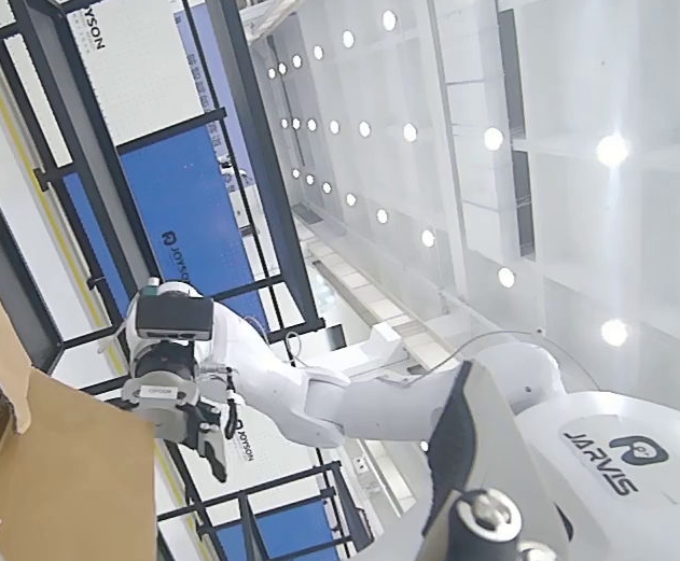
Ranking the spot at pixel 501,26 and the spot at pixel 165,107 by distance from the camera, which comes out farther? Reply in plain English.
The more distant is the spot at pixel 501,26.
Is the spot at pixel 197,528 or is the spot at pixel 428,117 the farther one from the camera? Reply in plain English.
That would be the spot at pixel 428,117.
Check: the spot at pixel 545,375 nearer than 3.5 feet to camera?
Yes
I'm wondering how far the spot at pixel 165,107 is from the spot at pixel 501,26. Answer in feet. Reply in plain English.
Somewhere around 12.4 feet.
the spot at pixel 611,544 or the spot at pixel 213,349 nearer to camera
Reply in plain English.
The spot at pixel 611,544 is the nearer one.
